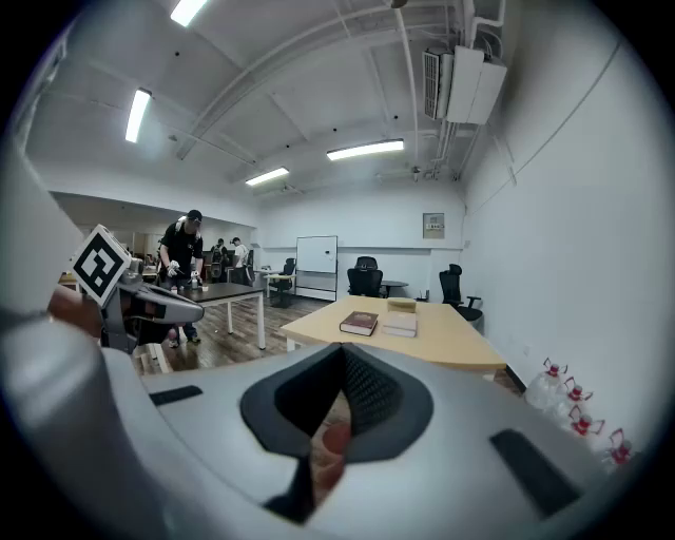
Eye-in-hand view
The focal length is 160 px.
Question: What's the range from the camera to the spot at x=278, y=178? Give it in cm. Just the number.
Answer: 374.2

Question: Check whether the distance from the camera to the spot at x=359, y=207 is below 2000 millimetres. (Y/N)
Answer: N

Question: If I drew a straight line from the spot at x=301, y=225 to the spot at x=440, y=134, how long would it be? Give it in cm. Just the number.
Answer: 369.5

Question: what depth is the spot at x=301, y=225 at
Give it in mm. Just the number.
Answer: 4209

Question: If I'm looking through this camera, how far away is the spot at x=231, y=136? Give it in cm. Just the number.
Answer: 215.1

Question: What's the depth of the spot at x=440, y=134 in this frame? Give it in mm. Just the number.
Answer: 1769

